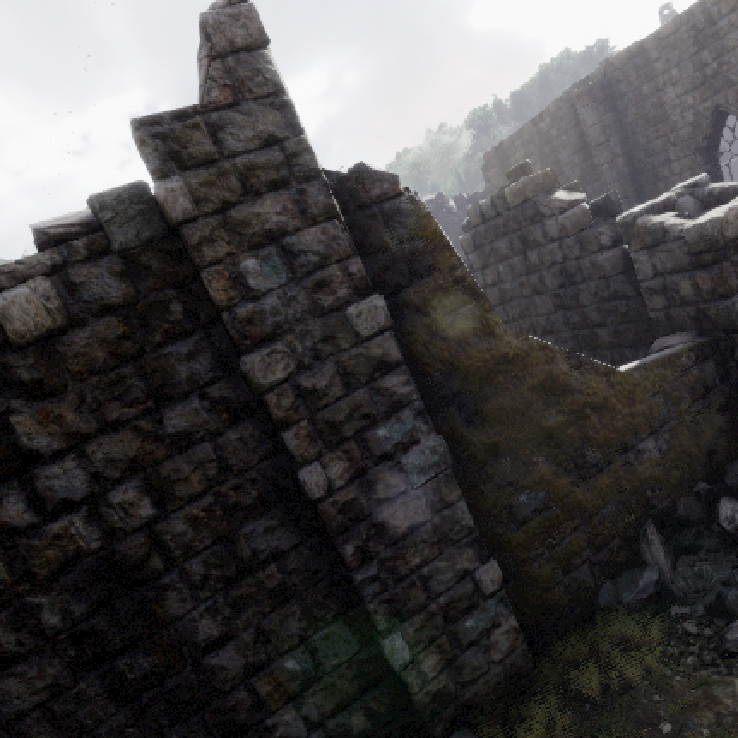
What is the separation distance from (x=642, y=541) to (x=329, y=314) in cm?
460

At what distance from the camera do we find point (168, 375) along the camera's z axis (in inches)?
188

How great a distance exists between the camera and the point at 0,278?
4.40m

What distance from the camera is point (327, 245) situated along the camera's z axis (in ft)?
16.1

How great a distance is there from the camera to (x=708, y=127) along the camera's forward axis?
15.3 metres

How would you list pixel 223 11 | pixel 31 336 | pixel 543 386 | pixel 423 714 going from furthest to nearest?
pixel 543 386 > pixel 423 714 > pixel 223 11 > pixel 31 336

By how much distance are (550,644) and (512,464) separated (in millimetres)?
1946

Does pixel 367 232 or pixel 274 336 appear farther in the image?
pixel 367 232

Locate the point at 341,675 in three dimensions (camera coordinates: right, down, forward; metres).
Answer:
(-0.25, 2.93, 5.16)

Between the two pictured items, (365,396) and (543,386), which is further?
(543,386)

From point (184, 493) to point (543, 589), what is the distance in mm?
3911

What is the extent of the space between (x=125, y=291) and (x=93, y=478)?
4.93 ft

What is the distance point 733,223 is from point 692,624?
15.4ft

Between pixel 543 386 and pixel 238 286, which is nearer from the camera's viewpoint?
pixel 238 286

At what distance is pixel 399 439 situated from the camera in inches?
199

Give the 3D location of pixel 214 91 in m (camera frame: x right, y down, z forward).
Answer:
(-1.19, -2.18, 4.64)

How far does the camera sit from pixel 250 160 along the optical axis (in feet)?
15.5

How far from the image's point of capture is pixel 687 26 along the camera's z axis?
14.8 metres

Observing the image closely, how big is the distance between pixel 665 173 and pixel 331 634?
59.2ft

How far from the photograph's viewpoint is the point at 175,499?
4.77m

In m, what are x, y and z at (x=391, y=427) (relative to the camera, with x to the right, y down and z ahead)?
(0.22, 0.55, 5.04)

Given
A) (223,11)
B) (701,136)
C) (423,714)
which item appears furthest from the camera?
(701,136)

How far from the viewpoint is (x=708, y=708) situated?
436 centimetres
